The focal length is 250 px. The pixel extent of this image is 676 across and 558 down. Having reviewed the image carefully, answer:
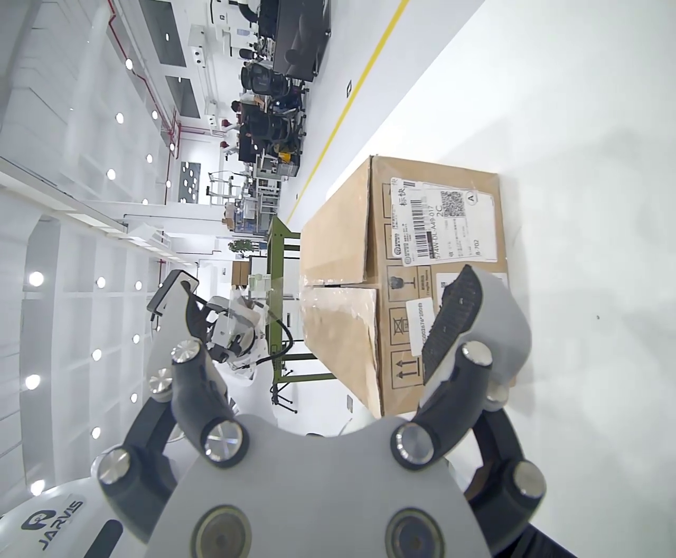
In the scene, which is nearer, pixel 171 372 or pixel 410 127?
pixel 171 372

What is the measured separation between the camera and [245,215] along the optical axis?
226.29 inches

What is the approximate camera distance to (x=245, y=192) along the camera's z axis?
568.1 centimetres

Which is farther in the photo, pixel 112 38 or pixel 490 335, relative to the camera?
pixel 112 38

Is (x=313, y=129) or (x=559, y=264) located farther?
(x=313, y=129)

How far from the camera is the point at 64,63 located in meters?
2.96

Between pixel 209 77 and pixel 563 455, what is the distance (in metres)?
6.55

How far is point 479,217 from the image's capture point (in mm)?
260

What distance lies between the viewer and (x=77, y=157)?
3658 mm

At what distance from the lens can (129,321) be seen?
5600mm

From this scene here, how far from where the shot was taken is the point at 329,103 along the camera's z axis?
293.8 cm

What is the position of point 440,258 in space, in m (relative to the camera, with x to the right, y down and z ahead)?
(0.109, -0.011, 0.240)

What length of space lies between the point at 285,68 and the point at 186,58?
2.96 m

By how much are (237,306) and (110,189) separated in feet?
20.00

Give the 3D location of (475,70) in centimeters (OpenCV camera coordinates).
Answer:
(18.6, -24.9, 29.3)

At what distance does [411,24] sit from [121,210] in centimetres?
596.1

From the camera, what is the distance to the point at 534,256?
0.24 meters
